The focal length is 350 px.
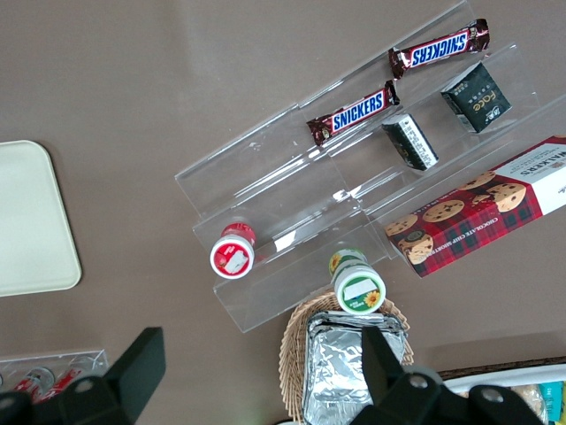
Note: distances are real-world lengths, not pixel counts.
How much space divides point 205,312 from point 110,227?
0.704 feet

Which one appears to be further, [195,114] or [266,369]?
[266,369]

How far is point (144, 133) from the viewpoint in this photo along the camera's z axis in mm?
546

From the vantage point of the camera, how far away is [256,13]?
51.1 cm

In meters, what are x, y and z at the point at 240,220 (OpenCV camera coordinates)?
(-0.075, 0.016, 0.554)

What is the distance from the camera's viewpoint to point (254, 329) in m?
0.623

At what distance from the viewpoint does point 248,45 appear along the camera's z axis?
0.521 m

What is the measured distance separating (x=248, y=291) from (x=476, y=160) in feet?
1.350

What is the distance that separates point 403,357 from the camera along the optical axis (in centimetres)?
62.0

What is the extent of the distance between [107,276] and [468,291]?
0.624 m

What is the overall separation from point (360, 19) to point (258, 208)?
32.1cm

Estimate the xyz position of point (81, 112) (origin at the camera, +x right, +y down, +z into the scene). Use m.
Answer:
(-0.314, -0.147, 0.537)

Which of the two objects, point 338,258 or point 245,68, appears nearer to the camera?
point 338,258

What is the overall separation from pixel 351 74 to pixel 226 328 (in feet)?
1.556

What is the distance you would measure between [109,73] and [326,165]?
1.164 feet

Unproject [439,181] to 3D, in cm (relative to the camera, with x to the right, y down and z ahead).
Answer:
(24.3, -4.6, 56.4)

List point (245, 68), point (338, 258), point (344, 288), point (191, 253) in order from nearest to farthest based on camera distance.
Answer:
point (344, 288)
point (338, 258)
point (245, 68)
point (191, 253)

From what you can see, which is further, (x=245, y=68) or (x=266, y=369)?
(x=266, y=369)

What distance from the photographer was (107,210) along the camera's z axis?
0.574m

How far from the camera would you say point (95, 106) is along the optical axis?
1.756 ft

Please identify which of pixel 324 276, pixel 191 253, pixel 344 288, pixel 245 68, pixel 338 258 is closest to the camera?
pixel 344 288

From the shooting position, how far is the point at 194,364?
2.120 ft

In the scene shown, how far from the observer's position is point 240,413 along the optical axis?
672 millimetres
